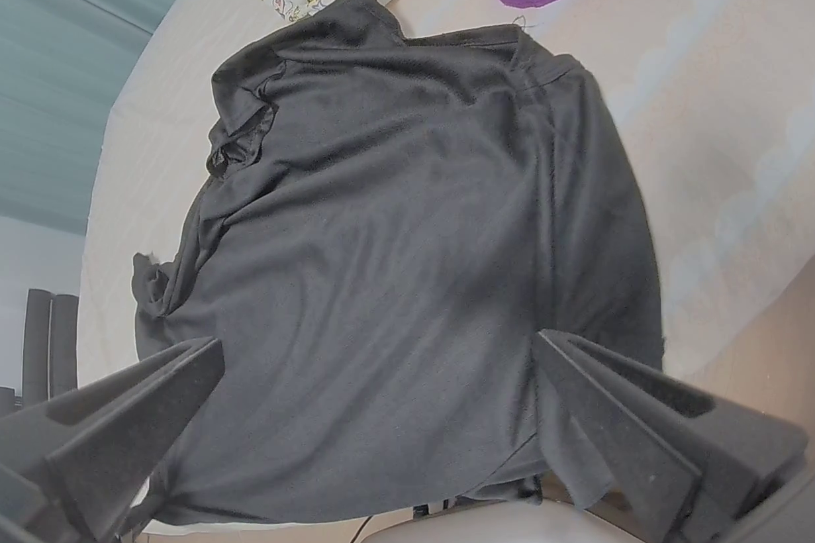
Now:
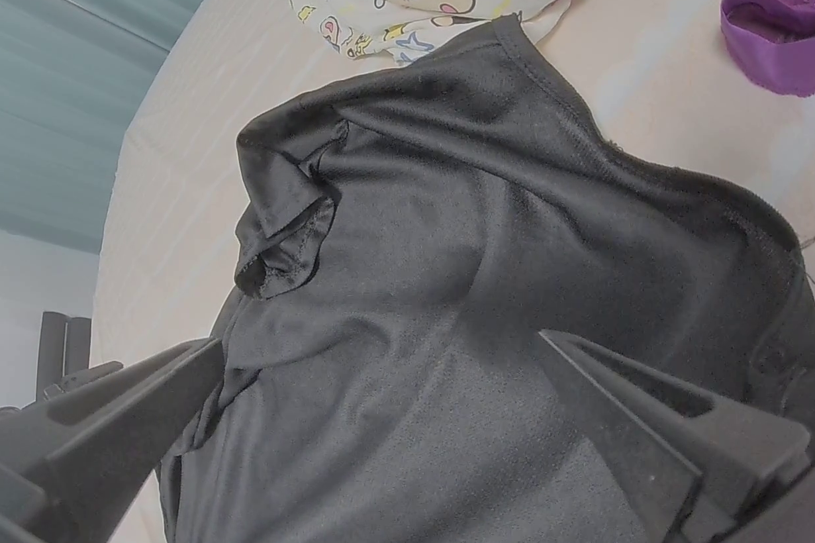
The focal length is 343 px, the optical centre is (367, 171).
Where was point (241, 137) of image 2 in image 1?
[214, 76]
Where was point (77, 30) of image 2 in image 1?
[66, 15]
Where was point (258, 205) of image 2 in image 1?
[224, 116]
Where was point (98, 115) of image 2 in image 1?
[84, 96]
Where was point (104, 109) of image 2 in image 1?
[90, 90]
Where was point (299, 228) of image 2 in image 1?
[250, 129]
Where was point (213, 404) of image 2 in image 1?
[190, 269]
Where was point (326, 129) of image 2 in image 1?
[271, 69]
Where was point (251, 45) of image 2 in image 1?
[226, 21]
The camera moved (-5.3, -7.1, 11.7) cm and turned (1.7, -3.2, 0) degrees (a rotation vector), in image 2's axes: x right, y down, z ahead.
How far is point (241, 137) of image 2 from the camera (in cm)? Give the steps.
Match in image 1: (214, 76)
Lens distortion: too large to triangulate
Depth ≈ 25.6 cm
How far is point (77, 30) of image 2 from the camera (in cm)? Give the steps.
Match in image 1: (66, 15)
Lens distortion: too large to triangulate
Depth ≈ 114.0 cm
